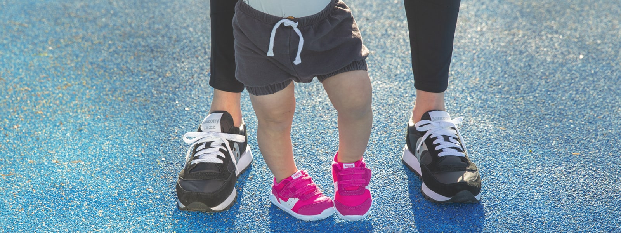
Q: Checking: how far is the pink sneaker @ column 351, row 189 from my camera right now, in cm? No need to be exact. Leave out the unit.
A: 118
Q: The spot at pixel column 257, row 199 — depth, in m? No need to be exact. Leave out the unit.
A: 1.23
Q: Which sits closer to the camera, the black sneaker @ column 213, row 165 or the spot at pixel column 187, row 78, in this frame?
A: black sneaker @ column 213, row 165
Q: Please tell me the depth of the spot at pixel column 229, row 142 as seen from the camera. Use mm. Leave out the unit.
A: 1260
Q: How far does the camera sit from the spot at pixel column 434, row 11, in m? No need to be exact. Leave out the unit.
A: 1.23
